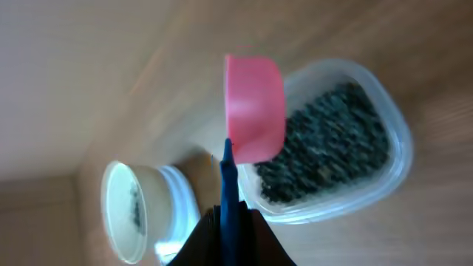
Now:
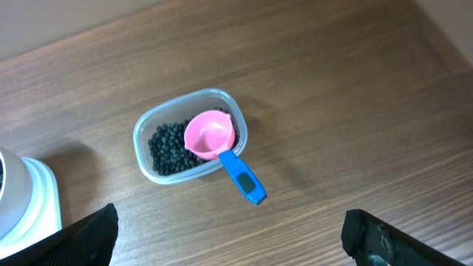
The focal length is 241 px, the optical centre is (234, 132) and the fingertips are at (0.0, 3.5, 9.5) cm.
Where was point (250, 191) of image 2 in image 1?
out of view
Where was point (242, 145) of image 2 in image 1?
[396, 174]
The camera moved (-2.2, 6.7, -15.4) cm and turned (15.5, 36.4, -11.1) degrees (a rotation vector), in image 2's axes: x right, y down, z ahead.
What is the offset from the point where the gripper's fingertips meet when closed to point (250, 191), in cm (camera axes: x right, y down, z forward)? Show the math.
Match in image 1: out of view, so can't triangulate
Estimated depth ≈ 28.4 cm
Right of the camera = (x - centre x) · depth / focal length = (250 - 234) · 28.4 / 241 = 1.9 cm
Down from the camera = (y - centre y) · depth / focal length = (191 - 132) · 28.4 / 241 = 7.0 cm
From the fingertips = (right, down, depth) - fingertips = (1.9, 7.0, 28.4) - (0.0, 3.5, 9.5) = (1.9, 3.5, 18.9) cm
Between the fingers? no
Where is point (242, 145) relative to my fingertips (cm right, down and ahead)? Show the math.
Match in image 1: (396, 174)
Lens distortion: small
Corrected for the turn = (396, 174) rotated by (-15.5, -36.4, 11.1) degrees = (213, 249)
Shift in y = 249 - 145 = 104 px
Pixels from centre = 249 - 132 = 117 px
Depth = (focal length · move down - pixels from centre · move ahead) / shift = (241 · 6.7 - 117 · (-15.4)) / 104 = (1614.7 - (-1801.8)) / 104 = 3416.5 / 104 = 32.9 cm
Right of the camera = (x - centre x) · depth / focal length = (242 - 234) · 32.9 / 241 = 1.1 cm
Down from the camera = (y - centre y) · depth / focal length = (145 - 132) · 32.9 / 241 = 1.8 cm
From the fingertips = (right, down, depth) - fingertips = (1.1, 1.8, 32.9) - (0.0, 3.5, 9.5) = (1.1, -1.7, 23.4) cm
Between the fingers? no
